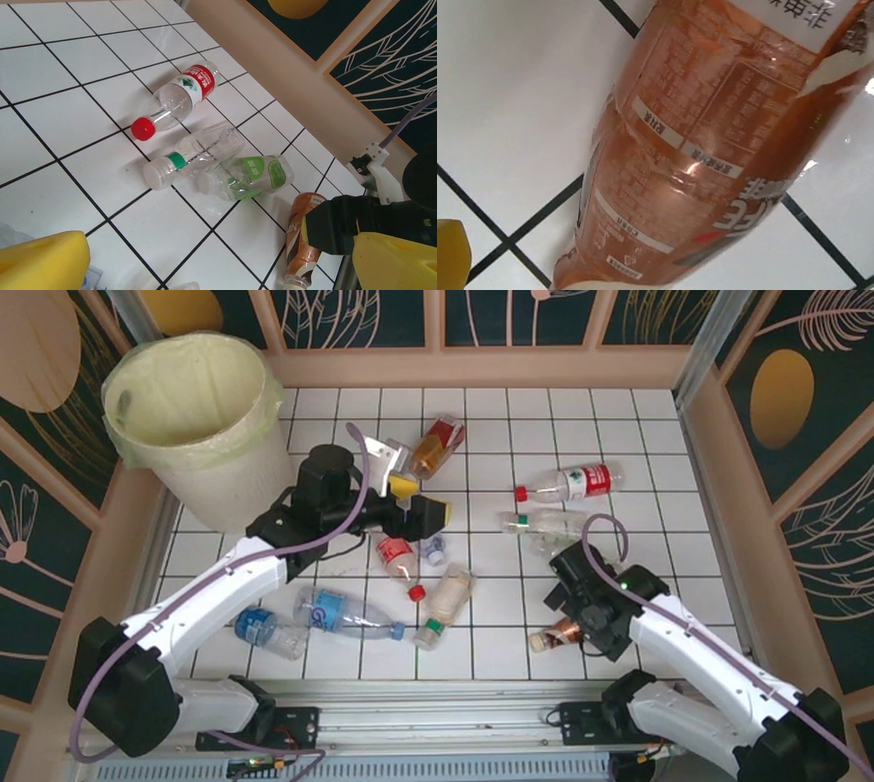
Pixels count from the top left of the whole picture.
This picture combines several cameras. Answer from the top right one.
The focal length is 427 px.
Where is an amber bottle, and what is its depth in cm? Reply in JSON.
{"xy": [752, 112], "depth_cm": 8.9}
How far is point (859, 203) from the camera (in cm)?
15.2
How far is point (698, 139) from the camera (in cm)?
9.3
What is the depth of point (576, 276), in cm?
13.3
